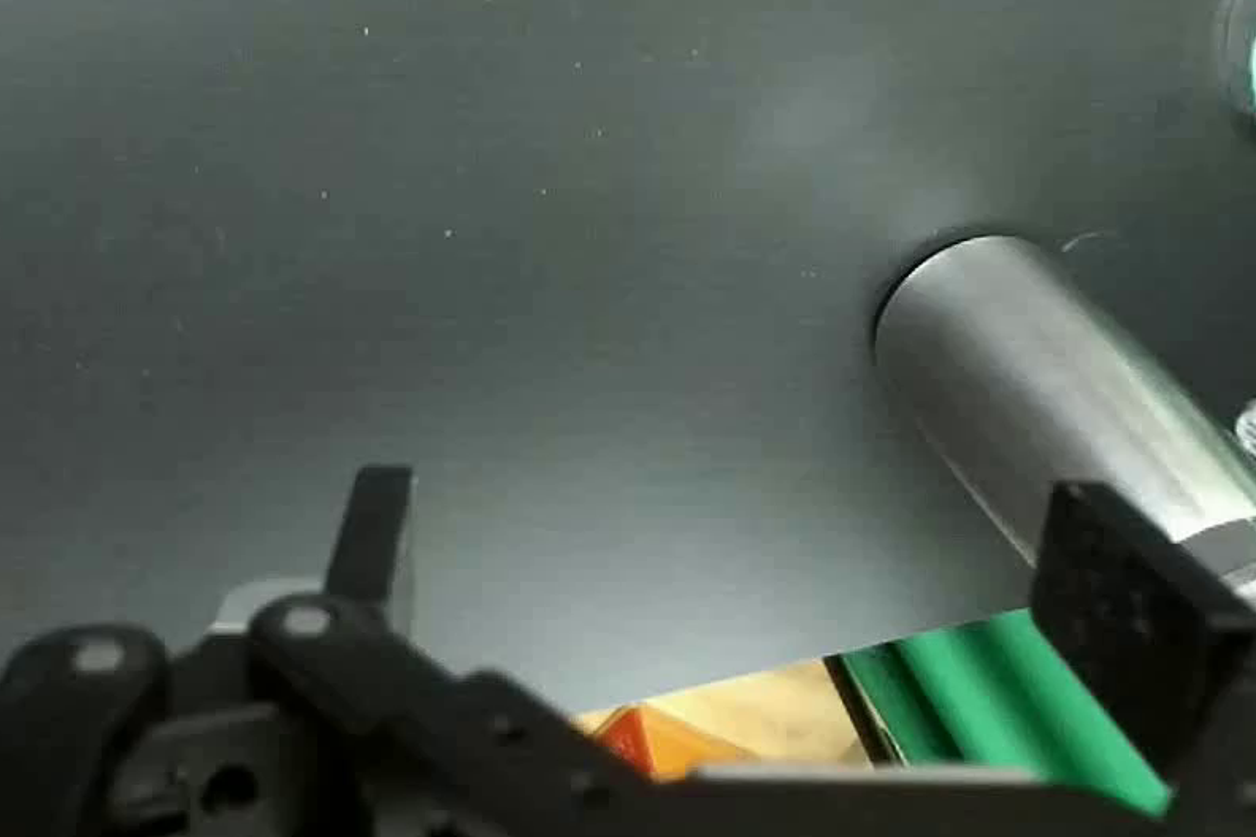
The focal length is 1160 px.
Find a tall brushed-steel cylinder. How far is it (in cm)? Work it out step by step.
Location: (1039, 397)
Edges: (997, 524), (1159, 365)
Span in pixels = sqrt((1159 - 997)^2 + (524 - 365)^2) = 227 px
True span ≈ 8.7 cm
Depth = focal length * true span / span in pixels = 1160 * 8.7 / 227 = 44.5 cm
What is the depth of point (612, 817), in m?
0.082
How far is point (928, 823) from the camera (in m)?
0.091
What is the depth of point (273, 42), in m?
0.451
